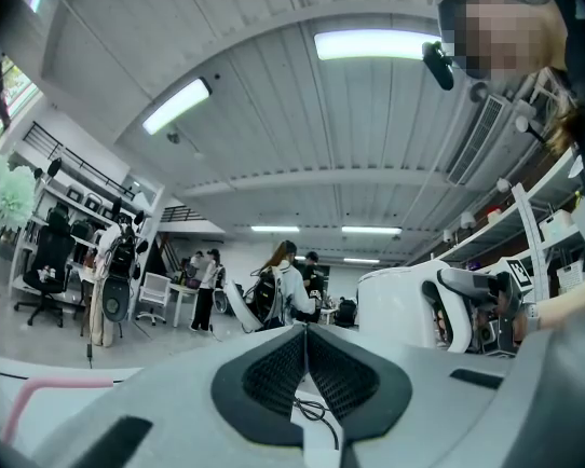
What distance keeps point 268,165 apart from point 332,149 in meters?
1.064

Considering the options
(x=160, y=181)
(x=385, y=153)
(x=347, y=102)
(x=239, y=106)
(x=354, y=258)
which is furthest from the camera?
(x=354, y=258)

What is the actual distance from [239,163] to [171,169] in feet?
5.367

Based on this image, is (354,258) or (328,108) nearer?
(328,108)

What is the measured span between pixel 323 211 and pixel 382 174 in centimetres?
162.4

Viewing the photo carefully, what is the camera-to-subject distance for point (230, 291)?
981 mm

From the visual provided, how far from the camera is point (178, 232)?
17.696ft

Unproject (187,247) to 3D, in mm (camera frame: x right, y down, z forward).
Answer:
(-3847, 458, 5396)

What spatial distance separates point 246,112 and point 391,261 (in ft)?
17.108

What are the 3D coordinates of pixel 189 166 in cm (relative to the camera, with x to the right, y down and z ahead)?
(-195.8, -129.8, 272.8)

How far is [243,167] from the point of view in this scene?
8.738 ft

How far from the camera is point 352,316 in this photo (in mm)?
4005

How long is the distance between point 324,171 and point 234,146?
139.9 centimetres

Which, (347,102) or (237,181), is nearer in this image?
(347,102)

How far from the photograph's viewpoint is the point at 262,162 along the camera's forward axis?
8.191 ft

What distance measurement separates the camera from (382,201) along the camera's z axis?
2805 mm

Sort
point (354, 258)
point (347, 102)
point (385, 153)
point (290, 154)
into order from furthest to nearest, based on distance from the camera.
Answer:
point (354, 258) > point (290, 154) > point (385, 153) > point (347, 102)

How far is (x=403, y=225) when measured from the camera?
3.492 meters

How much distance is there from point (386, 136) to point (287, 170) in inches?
60.98

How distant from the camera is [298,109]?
1602 mm

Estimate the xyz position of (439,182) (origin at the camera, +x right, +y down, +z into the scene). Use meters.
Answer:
(2.079, -0.763, 1.785)

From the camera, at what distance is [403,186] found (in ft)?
7.615
